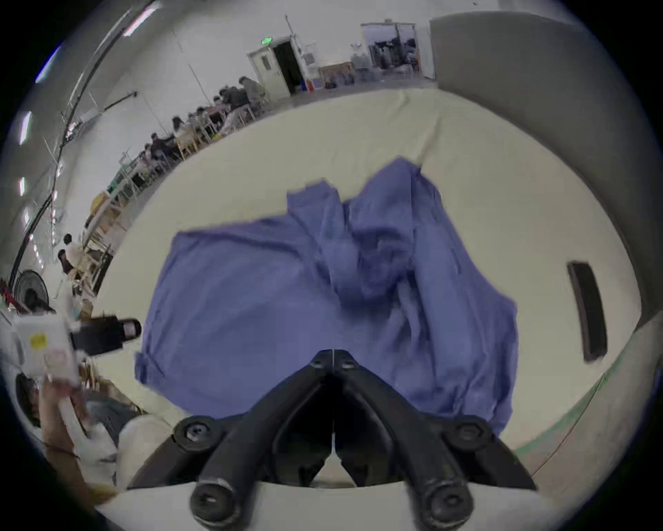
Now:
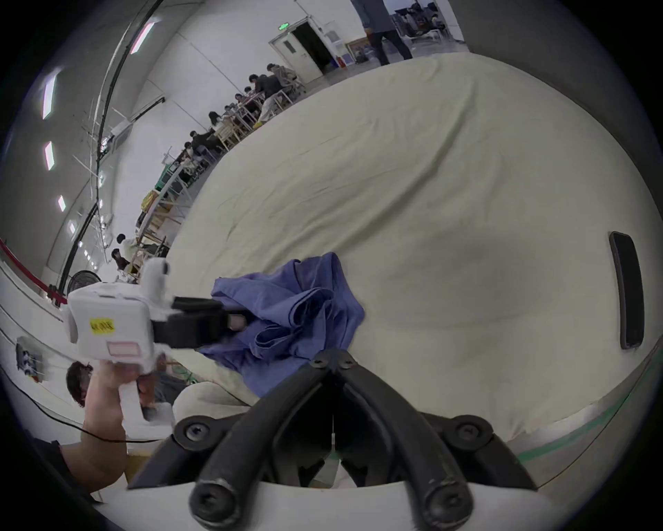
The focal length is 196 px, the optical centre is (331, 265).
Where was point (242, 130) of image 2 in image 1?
[202, 140]
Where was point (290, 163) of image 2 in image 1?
[245, 181]
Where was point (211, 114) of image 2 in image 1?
[175, 119]
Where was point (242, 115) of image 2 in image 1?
[205, 125]
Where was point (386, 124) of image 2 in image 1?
[348, 152]
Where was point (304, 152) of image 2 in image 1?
[261, 171]
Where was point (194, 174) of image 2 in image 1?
[147, 180]
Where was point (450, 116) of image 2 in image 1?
[411, 149]
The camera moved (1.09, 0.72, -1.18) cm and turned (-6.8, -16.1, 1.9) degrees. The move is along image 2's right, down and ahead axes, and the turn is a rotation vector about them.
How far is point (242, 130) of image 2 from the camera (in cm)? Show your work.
Match in image 1: (202, 140)
Lens distortion: too large to triangulate
Estimated depth ≈ 429.8 cm
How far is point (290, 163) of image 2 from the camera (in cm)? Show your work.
Match in image 1: (245, 181)
Lens distortion: too large to triangulate
Estimated depth ≈ 49.6 cm
